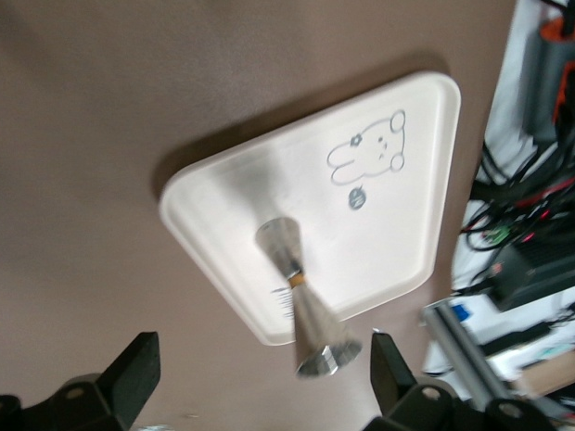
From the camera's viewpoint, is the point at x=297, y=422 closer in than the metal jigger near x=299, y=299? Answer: no
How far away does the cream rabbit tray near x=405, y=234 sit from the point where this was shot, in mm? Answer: around 377 mm
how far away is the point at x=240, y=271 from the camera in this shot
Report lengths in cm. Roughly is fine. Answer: around 33 cm
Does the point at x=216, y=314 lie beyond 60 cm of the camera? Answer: no
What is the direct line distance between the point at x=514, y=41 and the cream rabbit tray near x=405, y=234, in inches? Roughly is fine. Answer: around 8 in
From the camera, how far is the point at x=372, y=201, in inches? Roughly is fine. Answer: around 13 in
